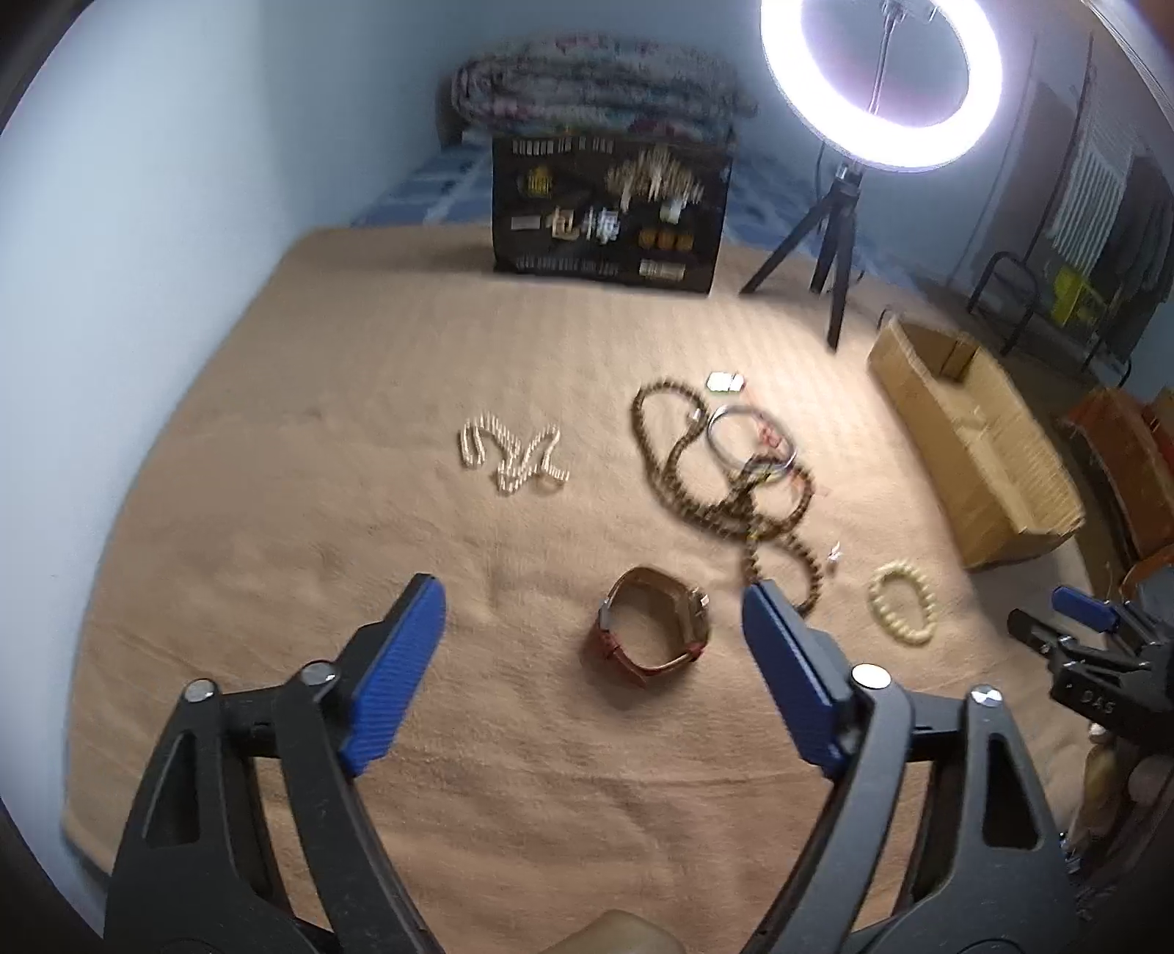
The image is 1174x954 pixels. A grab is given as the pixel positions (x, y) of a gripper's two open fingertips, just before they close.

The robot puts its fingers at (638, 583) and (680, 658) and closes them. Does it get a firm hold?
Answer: No

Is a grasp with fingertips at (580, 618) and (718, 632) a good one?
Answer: Yes

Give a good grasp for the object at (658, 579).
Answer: [[591, 586], [714, 666]]

